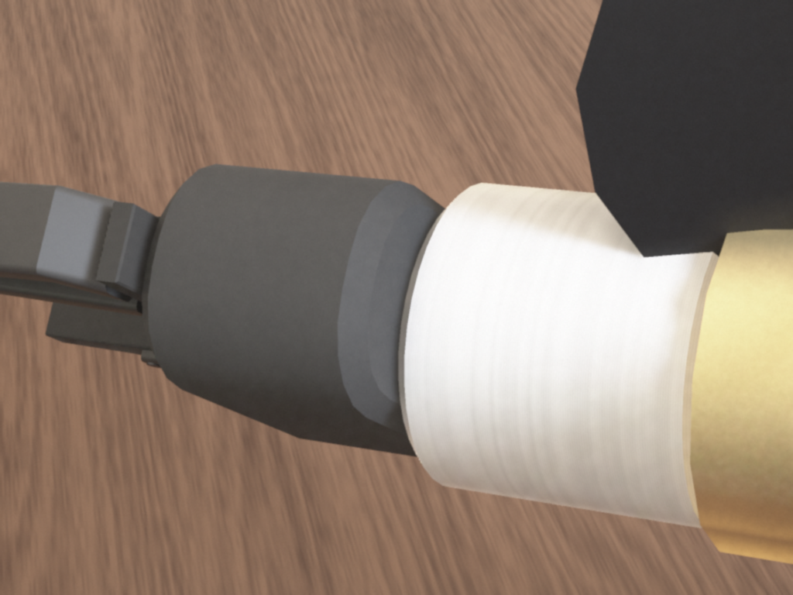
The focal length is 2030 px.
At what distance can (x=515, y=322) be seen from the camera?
1.397ft

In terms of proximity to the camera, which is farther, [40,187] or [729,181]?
[40,187]

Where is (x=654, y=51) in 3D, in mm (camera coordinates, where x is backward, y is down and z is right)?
(-400, -48, 51)

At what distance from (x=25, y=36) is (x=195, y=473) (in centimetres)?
49.4

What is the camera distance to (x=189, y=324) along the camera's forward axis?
44.1 centimetres

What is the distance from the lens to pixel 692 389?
40.4cm

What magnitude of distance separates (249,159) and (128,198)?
0.242ft

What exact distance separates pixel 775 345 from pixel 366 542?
14.85 inches

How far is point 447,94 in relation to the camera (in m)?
1.132

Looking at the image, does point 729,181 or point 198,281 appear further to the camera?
point 198,281

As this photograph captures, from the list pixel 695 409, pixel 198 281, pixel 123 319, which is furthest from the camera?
pixel 123 319

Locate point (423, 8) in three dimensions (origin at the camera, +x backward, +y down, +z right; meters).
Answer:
(-1.252, -0.178, 0.017)

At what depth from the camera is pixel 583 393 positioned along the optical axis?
419 millimetres

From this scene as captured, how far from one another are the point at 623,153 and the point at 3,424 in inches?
18.66

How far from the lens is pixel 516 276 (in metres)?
0.429

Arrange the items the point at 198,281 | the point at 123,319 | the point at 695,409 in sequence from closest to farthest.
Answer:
the point at 695,409 < the point at 198,281 < the point at 123,319

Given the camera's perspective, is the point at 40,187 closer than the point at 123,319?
Yes

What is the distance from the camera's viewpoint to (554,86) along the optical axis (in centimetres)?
114.2

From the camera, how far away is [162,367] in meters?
0.452

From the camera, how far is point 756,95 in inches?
15.71

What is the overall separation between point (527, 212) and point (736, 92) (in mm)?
60

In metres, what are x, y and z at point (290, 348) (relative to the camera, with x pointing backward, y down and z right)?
(-0.430, 0.011, -0.022)
